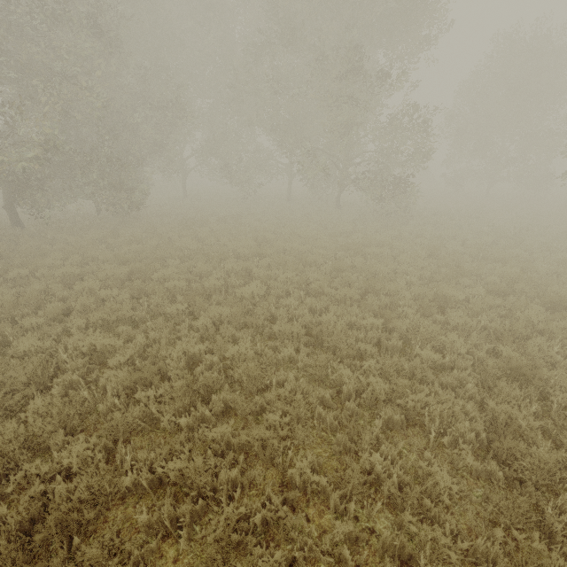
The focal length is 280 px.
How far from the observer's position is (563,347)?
6.00 m

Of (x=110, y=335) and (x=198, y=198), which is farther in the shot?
(x=198, y=198)

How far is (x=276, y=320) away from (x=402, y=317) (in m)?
3.36

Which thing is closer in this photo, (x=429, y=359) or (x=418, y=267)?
(x=429, y=359)

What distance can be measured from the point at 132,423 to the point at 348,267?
762 cm

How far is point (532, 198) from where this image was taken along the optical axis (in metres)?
22.9

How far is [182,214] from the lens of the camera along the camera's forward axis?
19422mm

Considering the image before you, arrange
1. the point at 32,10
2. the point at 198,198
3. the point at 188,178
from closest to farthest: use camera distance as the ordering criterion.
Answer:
the point at 32,10, the point at 198,198, the point at 188,178

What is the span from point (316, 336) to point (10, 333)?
711 centimetres

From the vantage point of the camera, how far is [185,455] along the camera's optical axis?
384cm

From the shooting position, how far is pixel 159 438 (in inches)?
178

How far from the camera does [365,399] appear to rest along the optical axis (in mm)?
4918

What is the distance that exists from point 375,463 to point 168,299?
22.6 feet

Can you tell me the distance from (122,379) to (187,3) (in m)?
25.7

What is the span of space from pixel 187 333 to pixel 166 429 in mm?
2336

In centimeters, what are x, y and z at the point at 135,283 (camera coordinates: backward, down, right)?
(-834, 1, -436)

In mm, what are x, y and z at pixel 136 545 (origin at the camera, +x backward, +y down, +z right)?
(-3066, 2832, -1586)

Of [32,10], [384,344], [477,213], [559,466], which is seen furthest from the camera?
[477,213]

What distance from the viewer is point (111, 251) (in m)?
13.4

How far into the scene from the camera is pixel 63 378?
209 inches

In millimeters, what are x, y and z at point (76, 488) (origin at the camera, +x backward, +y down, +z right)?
(-3617, 2617, -2639)

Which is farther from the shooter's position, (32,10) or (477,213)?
(477,213)

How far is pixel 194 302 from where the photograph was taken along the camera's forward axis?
778 centimetres
